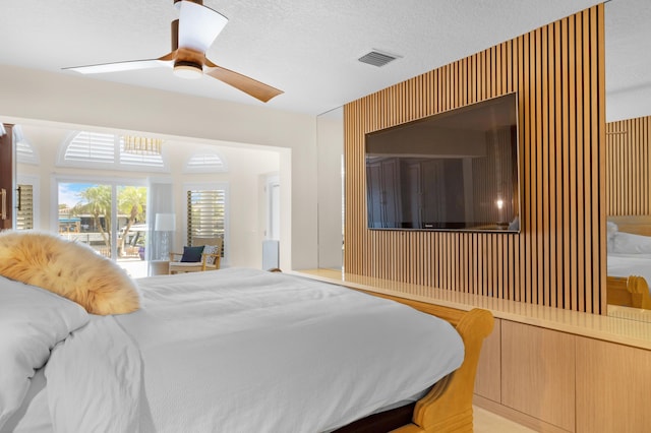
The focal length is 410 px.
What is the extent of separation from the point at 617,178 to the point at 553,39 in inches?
40.0

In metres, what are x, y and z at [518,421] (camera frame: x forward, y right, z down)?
(2.44, 1.16, 1.23)

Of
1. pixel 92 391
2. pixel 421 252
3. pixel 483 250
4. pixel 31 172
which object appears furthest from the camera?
pixel 31 172

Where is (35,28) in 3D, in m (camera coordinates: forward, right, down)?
(2.74, -1.96, -1.27)

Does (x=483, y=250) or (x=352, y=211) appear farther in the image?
(x=352, y=211)

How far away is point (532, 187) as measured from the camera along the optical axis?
9.11 ft

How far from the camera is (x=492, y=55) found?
3.05m

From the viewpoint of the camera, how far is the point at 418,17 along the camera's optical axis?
102 inches

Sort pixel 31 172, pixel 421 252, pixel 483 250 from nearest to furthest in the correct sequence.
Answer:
pixel 483 250
pixel 421 252
pixel 31 172

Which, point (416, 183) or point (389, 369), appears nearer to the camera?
point (389, 369)

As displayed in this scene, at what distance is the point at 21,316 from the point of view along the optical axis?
1232 millimetres

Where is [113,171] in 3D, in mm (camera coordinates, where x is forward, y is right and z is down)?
(6551, -3420, -730)

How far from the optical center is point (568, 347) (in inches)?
86.7

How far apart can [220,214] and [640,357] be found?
614 centimetres

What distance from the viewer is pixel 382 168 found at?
12.9ft

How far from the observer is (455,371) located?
175 centimetres

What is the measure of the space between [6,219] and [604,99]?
16.1 ft

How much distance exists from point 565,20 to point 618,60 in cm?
47

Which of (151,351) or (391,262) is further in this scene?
(391,262)

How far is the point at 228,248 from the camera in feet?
23.0

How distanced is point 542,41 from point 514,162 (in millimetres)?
820

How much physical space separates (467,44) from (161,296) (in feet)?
8.73

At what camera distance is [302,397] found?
1.31 m
